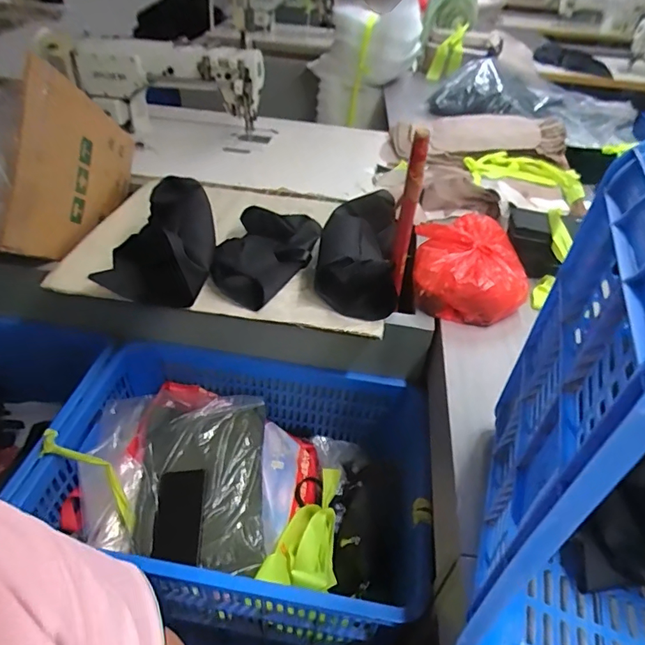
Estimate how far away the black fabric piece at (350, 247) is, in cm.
84.1
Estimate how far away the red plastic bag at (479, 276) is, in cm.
87.5
